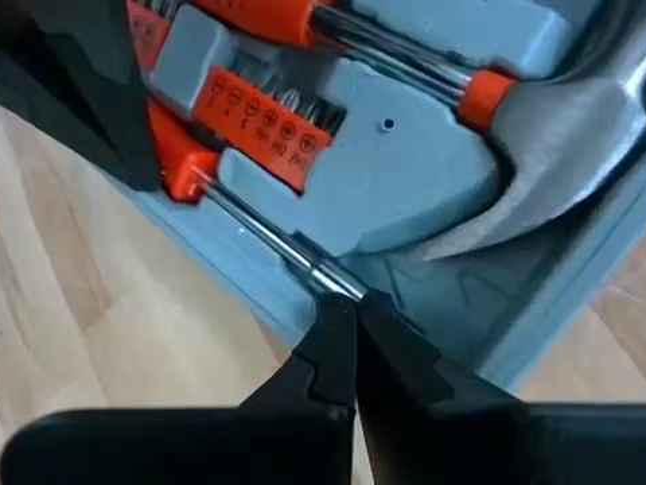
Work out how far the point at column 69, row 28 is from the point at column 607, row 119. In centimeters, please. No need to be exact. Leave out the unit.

12

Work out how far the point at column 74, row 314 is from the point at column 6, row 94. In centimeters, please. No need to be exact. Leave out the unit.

10

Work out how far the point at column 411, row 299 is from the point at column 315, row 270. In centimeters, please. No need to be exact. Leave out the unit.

3

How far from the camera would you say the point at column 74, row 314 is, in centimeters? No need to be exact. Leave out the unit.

18

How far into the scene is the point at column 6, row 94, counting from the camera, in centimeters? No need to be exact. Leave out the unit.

11

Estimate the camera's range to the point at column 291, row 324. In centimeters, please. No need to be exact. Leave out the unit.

12

